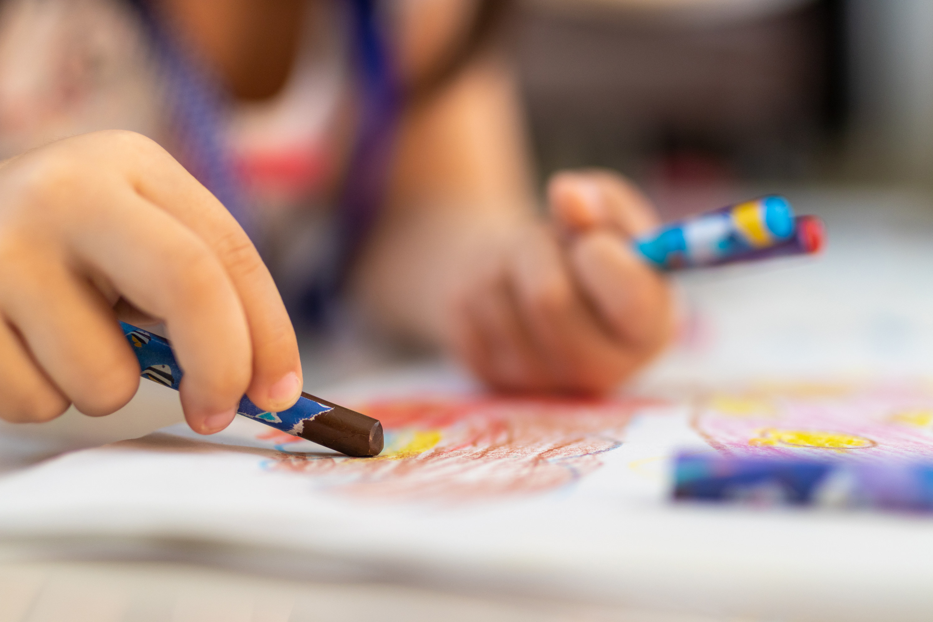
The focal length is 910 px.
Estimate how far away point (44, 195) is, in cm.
18.2
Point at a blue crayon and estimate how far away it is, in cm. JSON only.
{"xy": [287, 420], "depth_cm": 20.2}
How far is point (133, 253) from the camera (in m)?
0.182
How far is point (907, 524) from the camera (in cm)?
16.1
